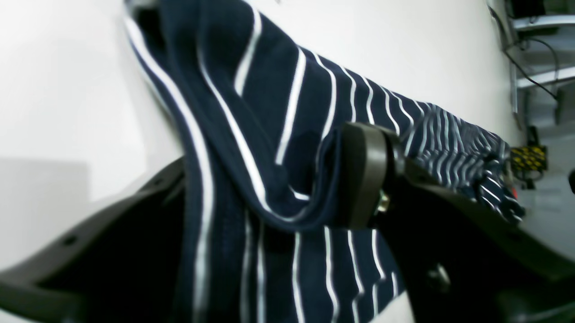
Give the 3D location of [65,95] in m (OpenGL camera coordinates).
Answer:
(-0.077, 0.024, -0.082)

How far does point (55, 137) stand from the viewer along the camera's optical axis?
80mm

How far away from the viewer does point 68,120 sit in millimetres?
83

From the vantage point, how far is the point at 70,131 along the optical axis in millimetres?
83

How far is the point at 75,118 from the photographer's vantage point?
84 millimetres

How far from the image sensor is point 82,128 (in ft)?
0.28

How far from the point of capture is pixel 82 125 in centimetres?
8.5

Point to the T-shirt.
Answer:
(269, 112)

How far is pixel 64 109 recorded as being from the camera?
3.22 inches

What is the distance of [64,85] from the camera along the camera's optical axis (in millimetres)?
82
